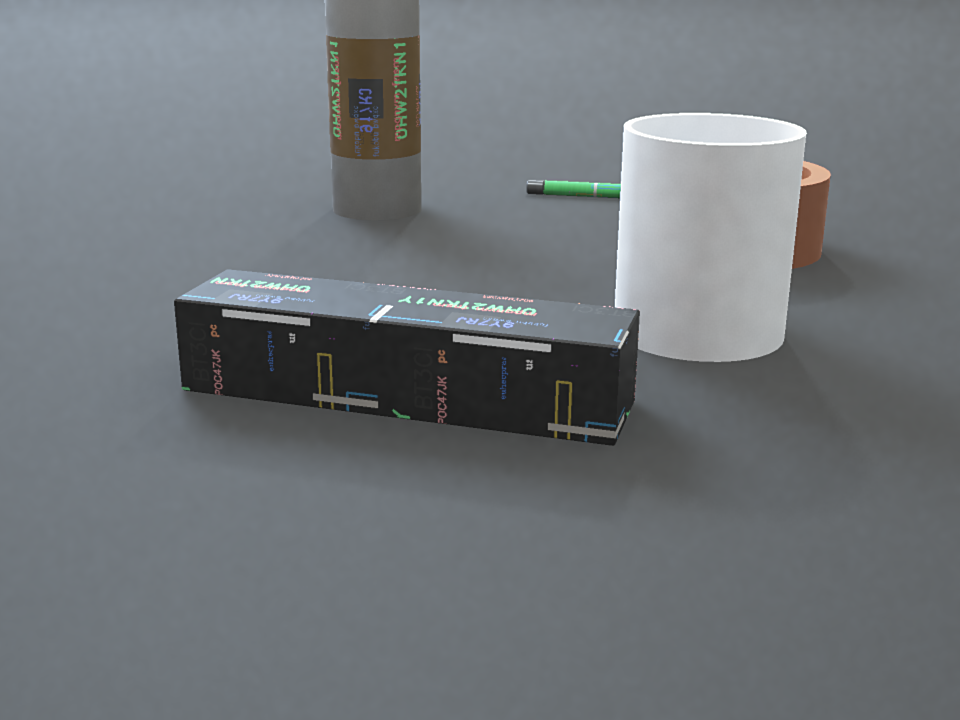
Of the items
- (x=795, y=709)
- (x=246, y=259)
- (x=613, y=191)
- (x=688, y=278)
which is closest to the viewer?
(x=795, y=709)

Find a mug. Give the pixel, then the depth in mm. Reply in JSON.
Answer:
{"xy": [708, 233], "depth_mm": 510}

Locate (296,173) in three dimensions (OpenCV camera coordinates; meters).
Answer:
(-0.141, -0.143, 0.899)

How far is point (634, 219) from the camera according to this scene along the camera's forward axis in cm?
53.0

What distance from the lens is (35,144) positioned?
1000 millimetres

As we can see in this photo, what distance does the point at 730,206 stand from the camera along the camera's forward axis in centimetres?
50.5

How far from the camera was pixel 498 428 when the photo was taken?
457mm

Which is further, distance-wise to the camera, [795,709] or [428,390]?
[428,390]

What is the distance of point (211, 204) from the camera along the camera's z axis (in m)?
0.80

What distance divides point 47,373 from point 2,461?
3.47 inches

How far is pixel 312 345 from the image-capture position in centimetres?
46.8

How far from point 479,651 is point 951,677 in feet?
0.42

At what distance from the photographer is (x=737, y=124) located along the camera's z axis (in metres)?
0.56

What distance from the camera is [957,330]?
573 millimetres

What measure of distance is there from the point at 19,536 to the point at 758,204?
32.4 cm

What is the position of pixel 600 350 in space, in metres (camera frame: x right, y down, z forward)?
(0.045, -0.004, 0.434)

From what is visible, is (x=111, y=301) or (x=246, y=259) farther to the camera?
(x=246, y=259)

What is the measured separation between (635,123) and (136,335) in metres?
0.26
